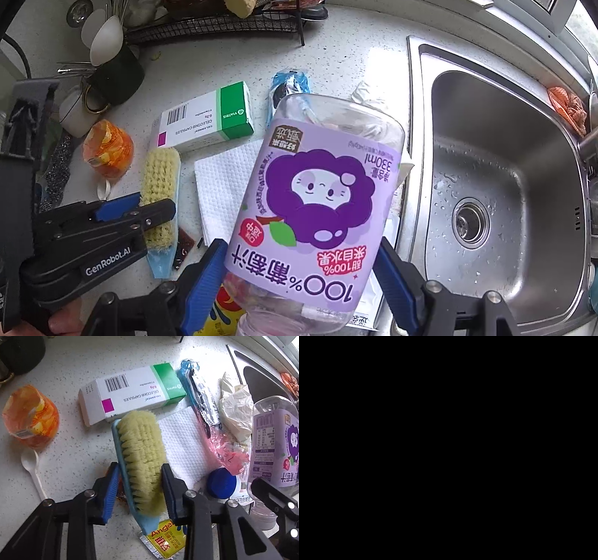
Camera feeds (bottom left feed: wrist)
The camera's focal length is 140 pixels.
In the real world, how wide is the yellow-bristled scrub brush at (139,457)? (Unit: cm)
3.2 cm

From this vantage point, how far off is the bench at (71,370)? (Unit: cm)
18.0 cm

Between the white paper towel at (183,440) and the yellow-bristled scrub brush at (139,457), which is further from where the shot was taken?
the white paper towel

